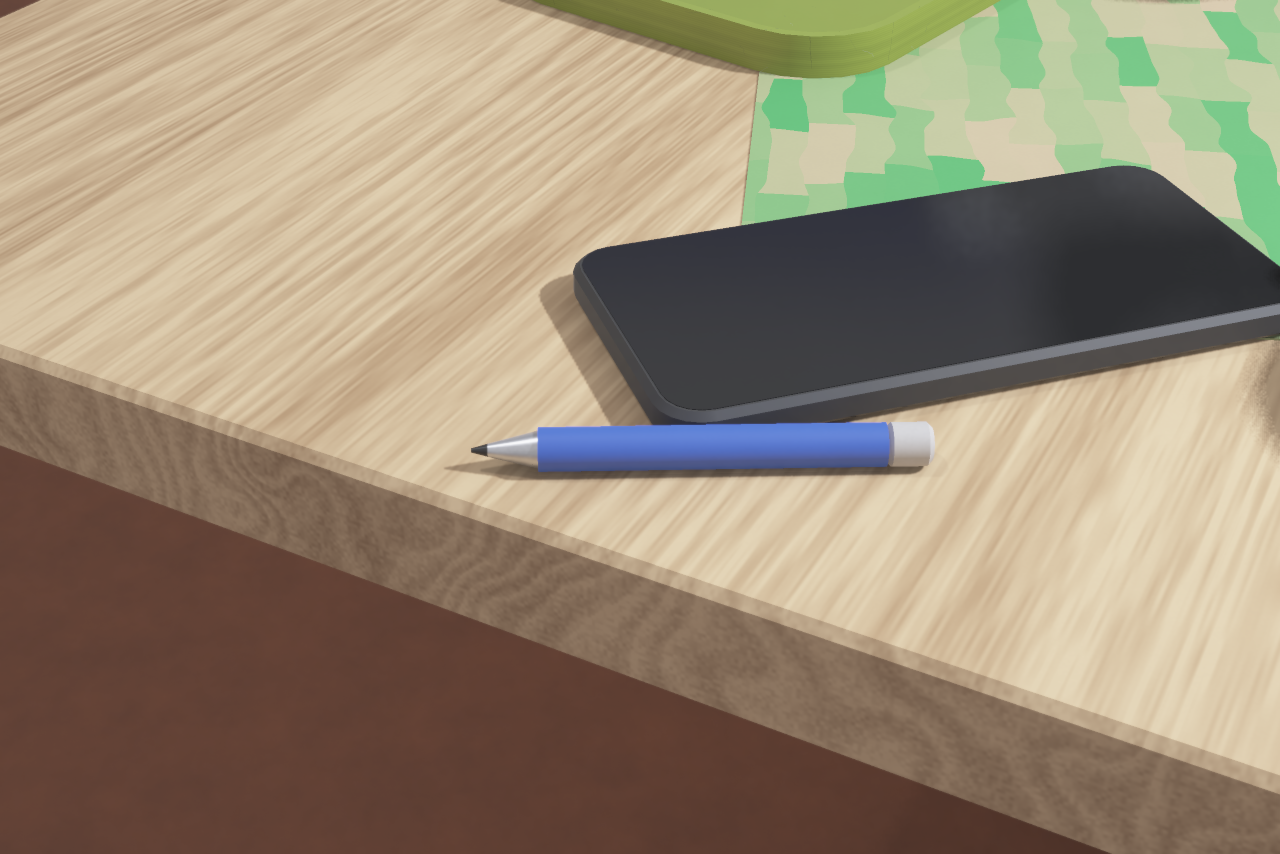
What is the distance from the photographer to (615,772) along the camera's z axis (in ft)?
4.339

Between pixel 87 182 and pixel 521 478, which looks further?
pixel 87 182

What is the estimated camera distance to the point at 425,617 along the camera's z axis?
1470mm

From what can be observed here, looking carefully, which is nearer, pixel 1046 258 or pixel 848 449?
pixel 848 449

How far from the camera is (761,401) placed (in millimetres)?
345

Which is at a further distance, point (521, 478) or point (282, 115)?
point (282, 115)

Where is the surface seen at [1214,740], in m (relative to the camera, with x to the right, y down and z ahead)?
(0.092, 0.050, 0.280)

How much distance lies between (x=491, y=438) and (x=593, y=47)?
0.202 metres

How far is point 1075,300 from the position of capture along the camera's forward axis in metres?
0.378

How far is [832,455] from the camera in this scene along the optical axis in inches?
13.24

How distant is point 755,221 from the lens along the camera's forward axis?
1.394 feet

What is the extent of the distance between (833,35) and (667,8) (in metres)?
0.053

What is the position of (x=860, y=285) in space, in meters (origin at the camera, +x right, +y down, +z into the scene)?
(0.048, -0.031, 0.383)

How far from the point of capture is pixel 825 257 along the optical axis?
393 millimetres

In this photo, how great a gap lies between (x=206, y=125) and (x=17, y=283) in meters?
0.089

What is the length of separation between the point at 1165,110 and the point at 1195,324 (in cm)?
12.8

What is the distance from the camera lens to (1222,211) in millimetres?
430

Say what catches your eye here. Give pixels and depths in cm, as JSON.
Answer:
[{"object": "pen", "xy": [718, 446], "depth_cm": 33.5}]
